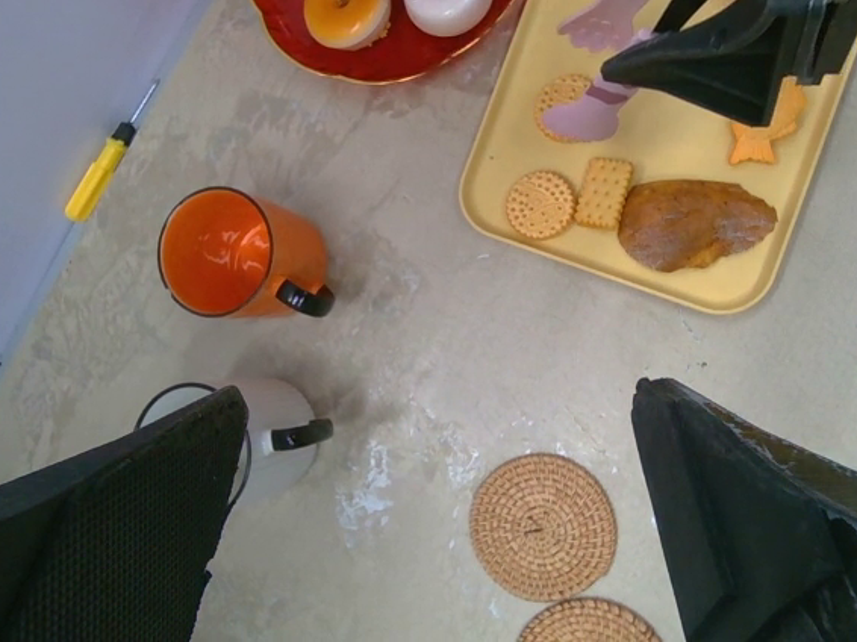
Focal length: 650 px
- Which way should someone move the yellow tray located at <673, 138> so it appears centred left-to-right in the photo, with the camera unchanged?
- left
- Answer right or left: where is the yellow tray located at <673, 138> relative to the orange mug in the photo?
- right
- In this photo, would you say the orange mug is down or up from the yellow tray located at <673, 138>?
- down
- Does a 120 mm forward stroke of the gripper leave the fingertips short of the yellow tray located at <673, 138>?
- yes
